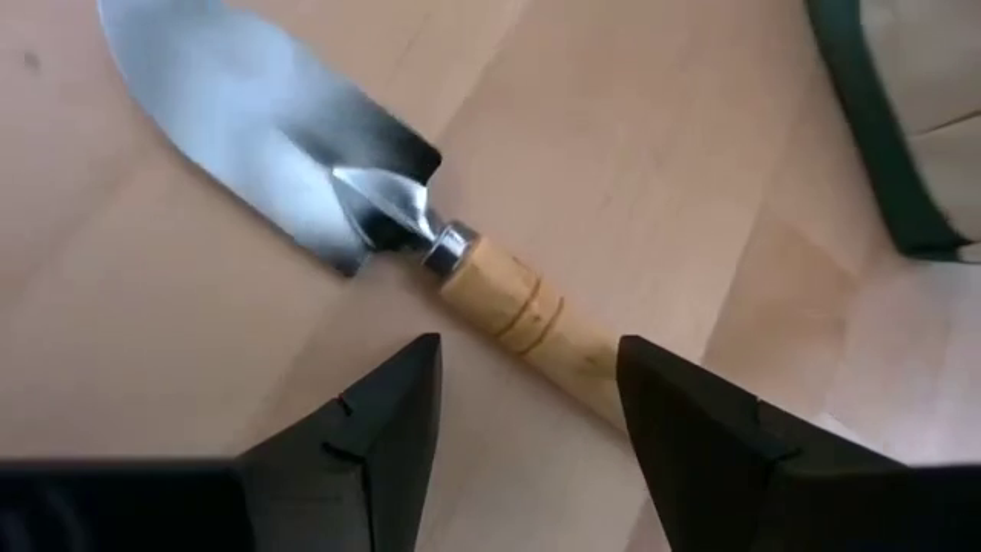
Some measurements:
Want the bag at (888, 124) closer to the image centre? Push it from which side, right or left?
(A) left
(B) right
(B) right
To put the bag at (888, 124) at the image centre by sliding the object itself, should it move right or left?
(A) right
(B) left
(B) left
